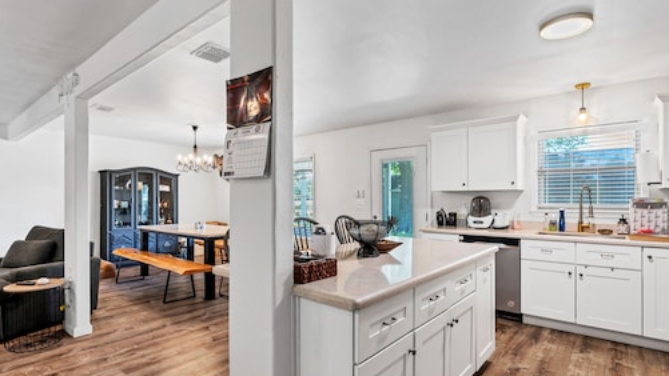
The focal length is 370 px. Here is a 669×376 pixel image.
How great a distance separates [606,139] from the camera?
388cm

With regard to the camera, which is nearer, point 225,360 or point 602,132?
point 225,360

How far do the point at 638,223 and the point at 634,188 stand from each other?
1.39ft

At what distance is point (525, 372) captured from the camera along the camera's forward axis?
2.56m

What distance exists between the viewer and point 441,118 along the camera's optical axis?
4.94 meters

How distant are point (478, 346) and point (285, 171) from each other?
1.85 m

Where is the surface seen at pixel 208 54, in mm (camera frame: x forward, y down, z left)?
(2909, -1047, 987)

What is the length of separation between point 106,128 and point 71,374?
4447mm

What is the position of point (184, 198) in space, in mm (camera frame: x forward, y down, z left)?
(7605, 220, 3136)

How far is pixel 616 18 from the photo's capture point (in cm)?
243

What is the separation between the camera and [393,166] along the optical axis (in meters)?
5.42

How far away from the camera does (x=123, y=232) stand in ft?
20.6

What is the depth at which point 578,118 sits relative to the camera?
3.76 metres

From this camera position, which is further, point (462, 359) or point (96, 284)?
point (96, 284)

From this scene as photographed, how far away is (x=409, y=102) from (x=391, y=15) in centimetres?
208

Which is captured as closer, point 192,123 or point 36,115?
point 36,115

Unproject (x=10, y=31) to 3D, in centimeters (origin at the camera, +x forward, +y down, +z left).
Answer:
(249, -106, 220)

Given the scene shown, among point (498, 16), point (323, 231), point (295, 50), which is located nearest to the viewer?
point (323, 231)

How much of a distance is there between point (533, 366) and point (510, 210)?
2.07m

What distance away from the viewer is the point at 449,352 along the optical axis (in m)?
2.00

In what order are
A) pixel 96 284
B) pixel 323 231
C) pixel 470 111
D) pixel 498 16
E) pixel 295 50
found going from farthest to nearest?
pixel 470 111 > pixel 96 284 > pixel 295 50 > pixel 498 16 > pixel 323 231

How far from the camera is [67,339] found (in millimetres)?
3087

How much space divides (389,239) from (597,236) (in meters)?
1.92
